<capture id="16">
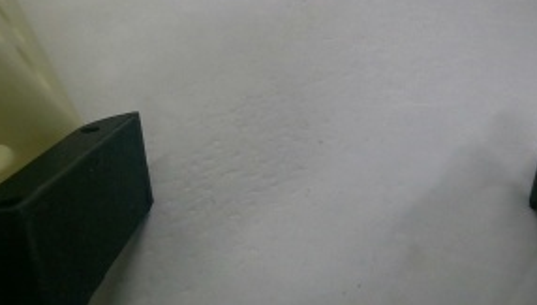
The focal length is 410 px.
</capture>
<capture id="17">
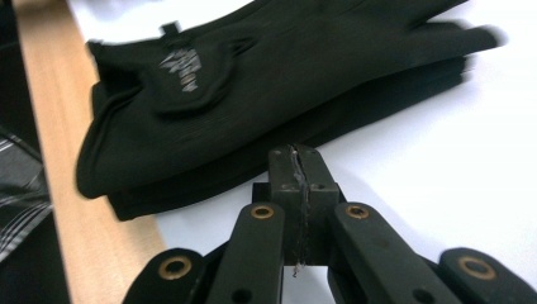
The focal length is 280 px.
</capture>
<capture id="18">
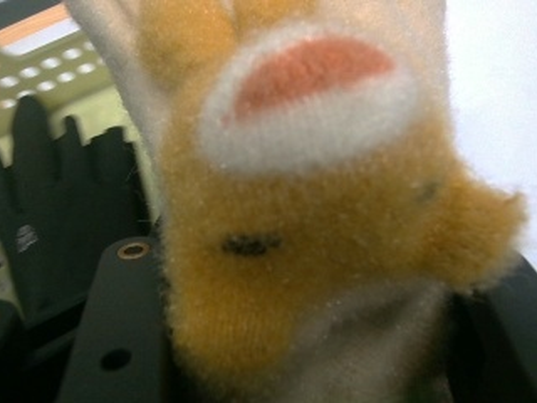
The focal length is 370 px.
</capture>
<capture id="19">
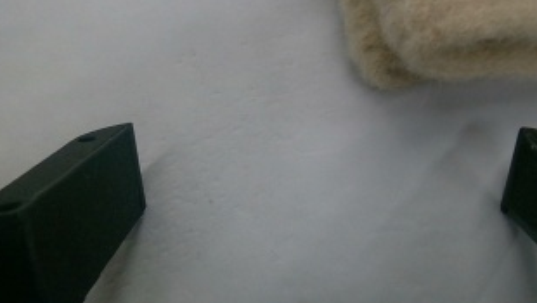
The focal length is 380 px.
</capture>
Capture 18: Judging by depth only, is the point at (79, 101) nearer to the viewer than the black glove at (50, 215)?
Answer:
no
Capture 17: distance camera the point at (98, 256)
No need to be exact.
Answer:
about 13 cm
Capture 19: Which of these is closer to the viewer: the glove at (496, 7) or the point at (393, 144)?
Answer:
the glove at (496, 7)
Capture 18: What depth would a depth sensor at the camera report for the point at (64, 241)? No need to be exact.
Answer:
about 21 cm
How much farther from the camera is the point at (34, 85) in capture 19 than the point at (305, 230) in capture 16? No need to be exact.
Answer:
2 cm
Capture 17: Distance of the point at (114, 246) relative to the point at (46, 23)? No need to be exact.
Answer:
about 21 cm
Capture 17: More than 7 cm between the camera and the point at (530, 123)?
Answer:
yes
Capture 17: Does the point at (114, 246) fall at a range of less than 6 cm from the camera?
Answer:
no
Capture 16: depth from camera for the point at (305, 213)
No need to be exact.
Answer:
about 10 cm
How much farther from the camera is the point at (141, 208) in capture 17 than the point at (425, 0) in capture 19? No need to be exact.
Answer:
4 cm
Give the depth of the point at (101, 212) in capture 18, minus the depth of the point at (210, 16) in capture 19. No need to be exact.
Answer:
9 cm
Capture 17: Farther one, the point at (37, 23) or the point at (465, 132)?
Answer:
the point at (37, 23)
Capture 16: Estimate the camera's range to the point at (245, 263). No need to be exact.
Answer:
about 9 cm
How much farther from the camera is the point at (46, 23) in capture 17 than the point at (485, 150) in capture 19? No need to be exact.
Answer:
12 cm
